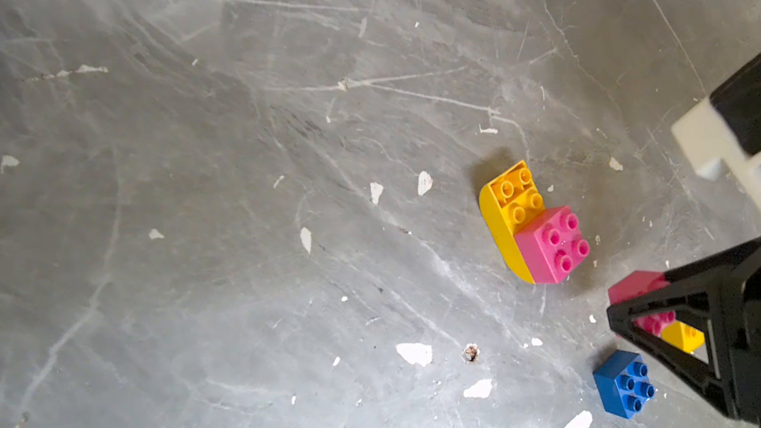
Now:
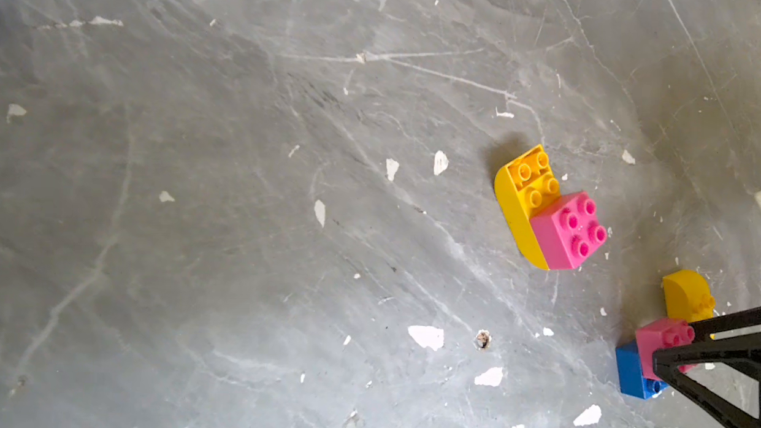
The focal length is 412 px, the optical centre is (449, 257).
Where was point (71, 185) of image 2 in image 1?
[64, 229]
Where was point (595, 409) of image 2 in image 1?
[586, 415]
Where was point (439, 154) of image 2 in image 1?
[423, 174]
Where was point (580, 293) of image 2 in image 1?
[568, 302]
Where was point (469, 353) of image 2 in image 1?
[457, 367]
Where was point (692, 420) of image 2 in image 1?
[685, 420]
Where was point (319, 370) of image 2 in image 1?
[309, 391]
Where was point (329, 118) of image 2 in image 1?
[312, 146]
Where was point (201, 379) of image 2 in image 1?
[195, 407]
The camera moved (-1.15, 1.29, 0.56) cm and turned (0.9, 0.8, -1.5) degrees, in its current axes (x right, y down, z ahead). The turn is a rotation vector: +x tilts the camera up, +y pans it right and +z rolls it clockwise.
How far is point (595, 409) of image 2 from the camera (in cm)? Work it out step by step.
In image 1: (586, 415)
Lens distortion: small, but non-square pixels can throw off triangulation
Depth ≈ 28.6 cm
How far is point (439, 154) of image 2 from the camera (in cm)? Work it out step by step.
In image 1: (423, 174)
Lens distortion: small
Without the rotation = (423, 174) rotated by (-0.9, -0.8, 1.5) degrees = (419, 180)
Disparity in y = 180 - 154 = 26 px
Pixels from centre = 180 - 257 = -77 px
Depth = (focal length * move down - pixels from centre * move ahead) / disparity = (412 * 1.29 - (-77) * 0.56) / 26 = (531.48 - (-43.12)) / 26 = 574.6 / 26 = 22.1 cm
